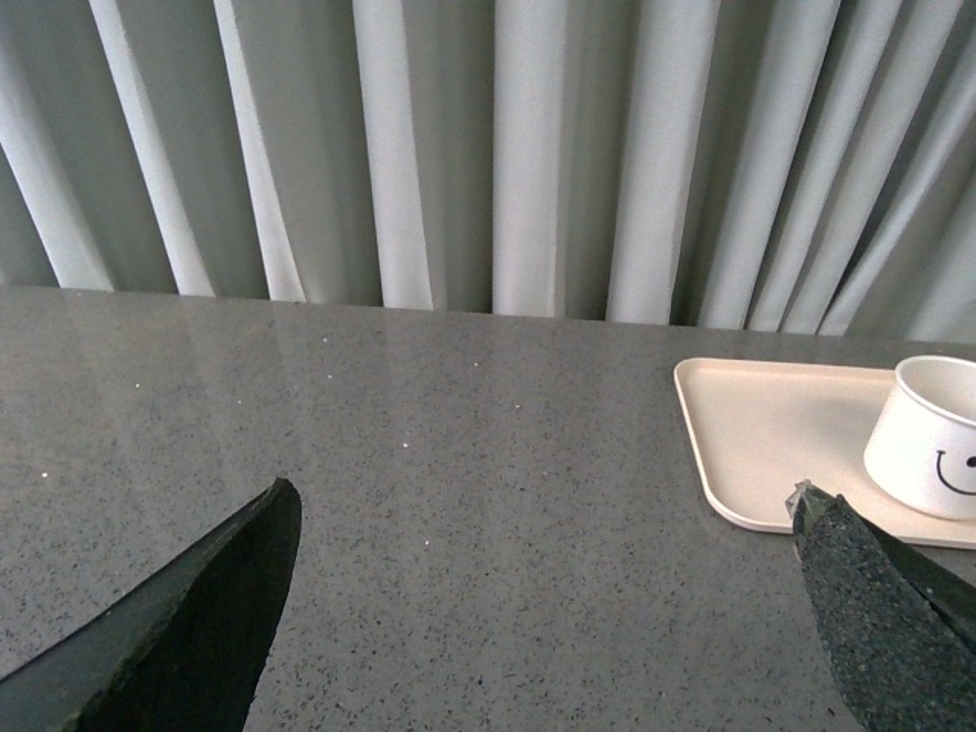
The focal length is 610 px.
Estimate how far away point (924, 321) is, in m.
0.659
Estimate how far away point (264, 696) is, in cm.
30.9
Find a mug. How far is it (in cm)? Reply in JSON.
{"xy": [920, 453], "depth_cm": 40.5}
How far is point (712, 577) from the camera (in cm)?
37.7
